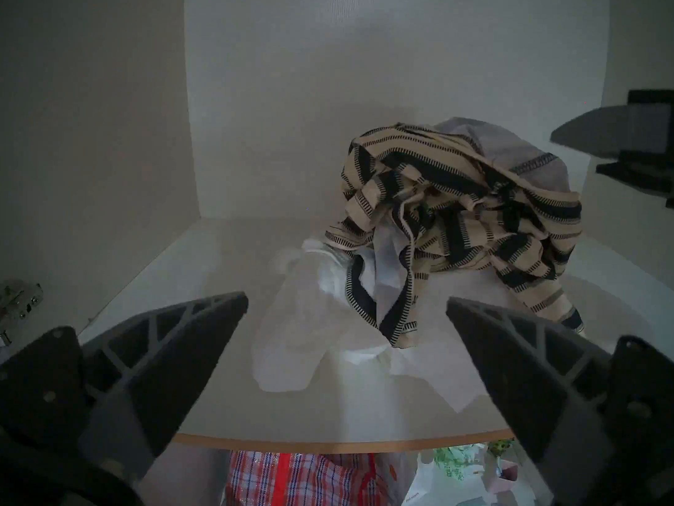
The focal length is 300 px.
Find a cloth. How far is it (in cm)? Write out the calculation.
Location: (425, 195)
Edge pixels: (325, 236), (579, 234)
Size in the image = sqrt((579 - 325)**2 + (236 - 234)**2) = 254 px
Real size ~ 21.8 cm
Distance from the camera = focal length * real size / size in the image = 300 * 21.8 / 254 = 25.7 cm
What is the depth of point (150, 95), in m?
0.466
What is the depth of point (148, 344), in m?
0.074
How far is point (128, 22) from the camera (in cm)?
37.7
